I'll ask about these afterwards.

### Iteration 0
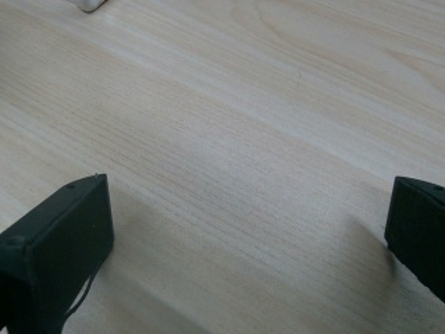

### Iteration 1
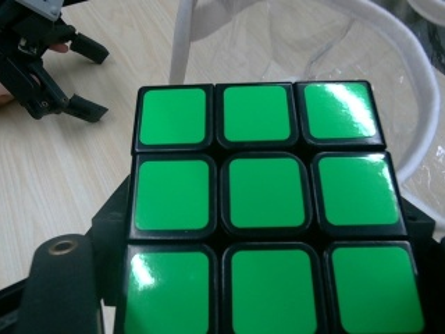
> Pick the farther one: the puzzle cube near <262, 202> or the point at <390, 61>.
The point at <390, 61>.
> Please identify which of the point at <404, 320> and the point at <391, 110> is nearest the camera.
The point at <404, 320>.
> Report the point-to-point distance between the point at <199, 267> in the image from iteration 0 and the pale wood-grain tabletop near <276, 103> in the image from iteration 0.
Around 3 in.
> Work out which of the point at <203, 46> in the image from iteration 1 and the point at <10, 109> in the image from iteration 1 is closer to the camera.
The point at <10, 109> in the image from iteration 1.
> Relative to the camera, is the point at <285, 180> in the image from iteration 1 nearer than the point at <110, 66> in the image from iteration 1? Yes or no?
Yes.
